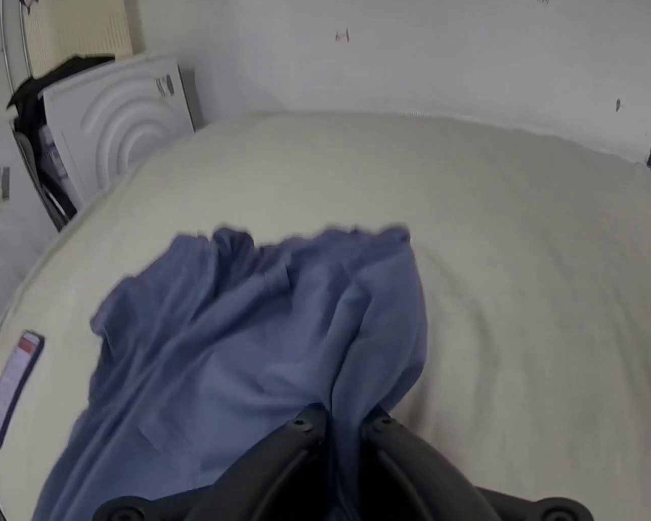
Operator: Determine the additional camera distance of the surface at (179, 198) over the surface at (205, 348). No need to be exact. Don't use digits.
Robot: Twenty-six centimetres
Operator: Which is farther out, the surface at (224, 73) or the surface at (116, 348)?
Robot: The surface at (224, 73)
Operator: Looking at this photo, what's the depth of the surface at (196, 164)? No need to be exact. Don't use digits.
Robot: Fifty-seven centimetres
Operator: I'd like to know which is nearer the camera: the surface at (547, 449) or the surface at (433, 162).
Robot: The surface at (547, 449)
